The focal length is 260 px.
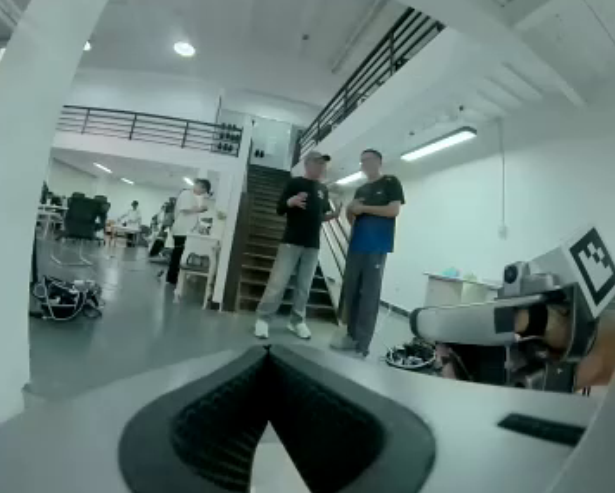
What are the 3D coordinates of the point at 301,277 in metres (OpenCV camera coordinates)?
(-0.055, 0.305, 2.558)

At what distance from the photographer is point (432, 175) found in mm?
3675

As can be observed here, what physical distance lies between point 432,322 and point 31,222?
1.294 meters

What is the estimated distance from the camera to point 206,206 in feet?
10.911

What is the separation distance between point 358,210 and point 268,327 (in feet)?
4.627

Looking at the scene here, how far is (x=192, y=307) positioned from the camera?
265.3cm

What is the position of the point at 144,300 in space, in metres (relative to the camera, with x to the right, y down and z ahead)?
(-1.690, 0.599, 2.387)

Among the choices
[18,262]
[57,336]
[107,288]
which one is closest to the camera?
[18,262]

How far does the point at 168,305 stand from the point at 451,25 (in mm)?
3385

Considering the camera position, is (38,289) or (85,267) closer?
(38,289)

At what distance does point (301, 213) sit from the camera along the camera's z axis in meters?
2.458

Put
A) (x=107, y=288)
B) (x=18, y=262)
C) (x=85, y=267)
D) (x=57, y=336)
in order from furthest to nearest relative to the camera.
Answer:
(x=85, y=267), (x=107, y=288), (x=57, y=336), (x=18, y=262)

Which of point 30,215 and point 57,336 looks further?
point 57,336

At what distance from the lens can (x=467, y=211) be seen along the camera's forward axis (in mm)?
3154

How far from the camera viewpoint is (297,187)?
2.499 m

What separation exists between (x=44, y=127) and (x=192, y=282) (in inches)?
101.40

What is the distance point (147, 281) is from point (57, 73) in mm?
2971

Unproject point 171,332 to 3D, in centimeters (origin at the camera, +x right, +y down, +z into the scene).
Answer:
(-107.1, 72.4, 188.5)

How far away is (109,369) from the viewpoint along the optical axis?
1151 mm

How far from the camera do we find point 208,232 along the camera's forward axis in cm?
319.4

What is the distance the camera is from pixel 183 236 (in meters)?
3.203

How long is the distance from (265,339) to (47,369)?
1671 mm

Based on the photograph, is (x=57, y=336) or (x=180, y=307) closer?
(x=57, y=336)
